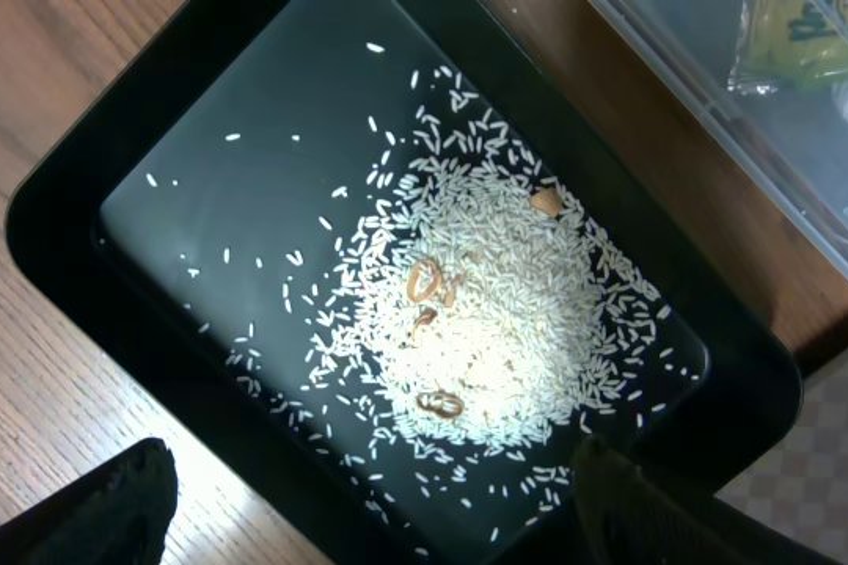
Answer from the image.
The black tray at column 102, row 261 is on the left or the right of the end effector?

left

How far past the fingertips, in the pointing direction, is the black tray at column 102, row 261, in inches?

5.3

